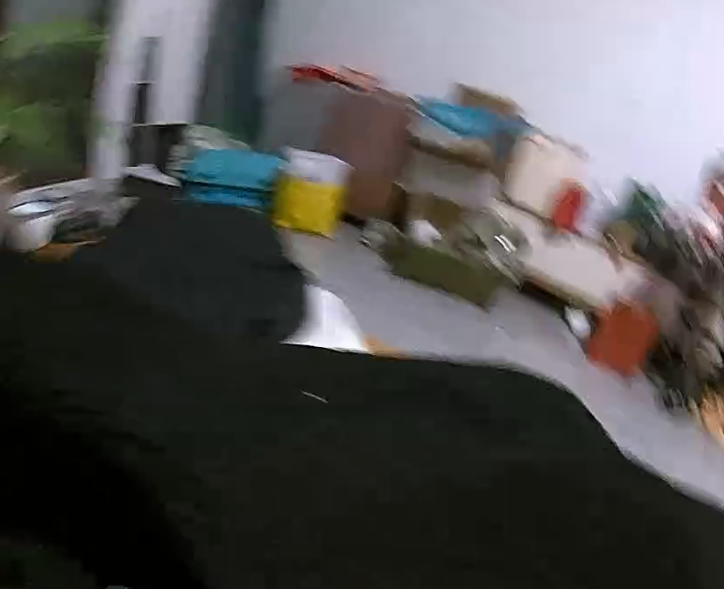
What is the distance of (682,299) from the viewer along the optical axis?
1.879 metres

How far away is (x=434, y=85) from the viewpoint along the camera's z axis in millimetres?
2562

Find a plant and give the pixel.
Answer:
(9,90)

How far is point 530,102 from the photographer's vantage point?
2399mm

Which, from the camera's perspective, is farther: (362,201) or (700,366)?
(362,201)

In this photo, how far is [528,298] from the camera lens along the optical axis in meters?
2.430

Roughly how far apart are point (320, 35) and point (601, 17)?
1440mm

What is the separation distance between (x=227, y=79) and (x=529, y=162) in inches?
66.25

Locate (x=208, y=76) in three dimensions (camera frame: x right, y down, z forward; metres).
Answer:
(-0.818, -1.267, 2.789)

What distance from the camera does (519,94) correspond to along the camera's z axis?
2410mm

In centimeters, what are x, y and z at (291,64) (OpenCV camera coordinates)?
(-36.9, -132.0, 283.8)

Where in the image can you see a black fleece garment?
(335, 494)

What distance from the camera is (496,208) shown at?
2.250 m

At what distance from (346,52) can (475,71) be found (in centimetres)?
69.0

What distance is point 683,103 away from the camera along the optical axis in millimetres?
2117

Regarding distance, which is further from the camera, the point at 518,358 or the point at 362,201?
the point at 362,201

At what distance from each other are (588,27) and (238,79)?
1.844 metres

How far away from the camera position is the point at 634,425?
1582mm
